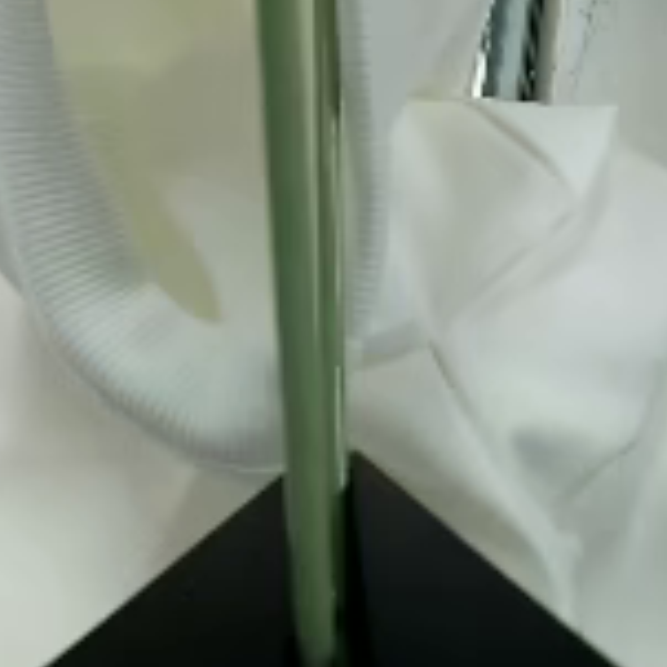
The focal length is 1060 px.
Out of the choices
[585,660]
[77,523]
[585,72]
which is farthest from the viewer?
[585,72]

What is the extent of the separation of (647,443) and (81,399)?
181 millimetres

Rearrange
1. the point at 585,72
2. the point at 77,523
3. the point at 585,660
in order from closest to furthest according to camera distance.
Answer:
the point at 585,660, the point at 77,523, the point at 585,72

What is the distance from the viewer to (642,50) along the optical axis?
17.39 inches

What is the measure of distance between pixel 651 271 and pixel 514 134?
0.06 metres

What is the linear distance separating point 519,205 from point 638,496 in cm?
9.9

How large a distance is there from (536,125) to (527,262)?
47mm

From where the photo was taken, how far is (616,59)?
43.3 cm

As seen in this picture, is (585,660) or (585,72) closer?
(585,660)

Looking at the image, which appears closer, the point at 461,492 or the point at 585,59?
the point at 461,492

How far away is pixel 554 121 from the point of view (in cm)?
34.2

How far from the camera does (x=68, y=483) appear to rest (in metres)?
0.27

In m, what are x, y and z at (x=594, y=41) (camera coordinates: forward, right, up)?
(0.434, 0.106, 0.118)

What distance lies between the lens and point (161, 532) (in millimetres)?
274

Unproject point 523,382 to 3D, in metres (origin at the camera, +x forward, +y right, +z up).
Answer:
(0.305, 0.054, -0.014)

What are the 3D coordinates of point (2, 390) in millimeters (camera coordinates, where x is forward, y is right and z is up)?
(276, -87, -15)

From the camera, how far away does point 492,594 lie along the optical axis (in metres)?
0.13

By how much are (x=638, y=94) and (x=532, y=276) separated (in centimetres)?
14.4

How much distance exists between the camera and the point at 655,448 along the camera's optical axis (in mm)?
347

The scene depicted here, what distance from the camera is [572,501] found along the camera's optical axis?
1.033 feet

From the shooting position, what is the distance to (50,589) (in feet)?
0.84

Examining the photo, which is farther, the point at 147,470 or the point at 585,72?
the point at 585,72
